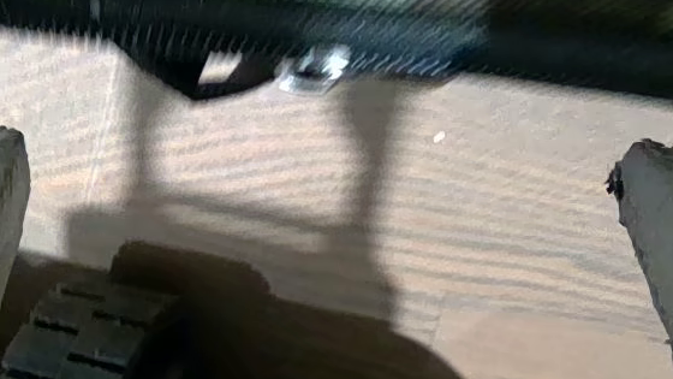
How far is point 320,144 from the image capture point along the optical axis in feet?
1.135

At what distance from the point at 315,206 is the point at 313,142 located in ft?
0.113

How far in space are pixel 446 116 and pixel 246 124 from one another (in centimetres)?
8.9

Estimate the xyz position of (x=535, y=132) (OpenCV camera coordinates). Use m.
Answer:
(0.079, -0.023, 0.321)

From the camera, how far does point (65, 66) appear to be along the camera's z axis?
1.158ft

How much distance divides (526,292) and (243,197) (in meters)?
0.140

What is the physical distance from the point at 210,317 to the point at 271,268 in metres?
0.054

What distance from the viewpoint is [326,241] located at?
375mm

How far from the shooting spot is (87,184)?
0.389 metres

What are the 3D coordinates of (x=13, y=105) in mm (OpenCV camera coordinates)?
(-162, -42, 373)

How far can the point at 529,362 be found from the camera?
0.390 meters

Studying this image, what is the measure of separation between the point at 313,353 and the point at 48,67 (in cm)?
20.1

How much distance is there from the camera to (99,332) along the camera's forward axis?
31.9 cm

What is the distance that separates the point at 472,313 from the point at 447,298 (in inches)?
0.56

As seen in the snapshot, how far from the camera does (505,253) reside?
357 mm

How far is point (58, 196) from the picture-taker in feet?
1.310

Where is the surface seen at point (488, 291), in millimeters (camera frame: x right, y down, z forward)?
(70, 49, 371)

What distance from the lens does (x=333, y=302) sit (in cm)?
39.5
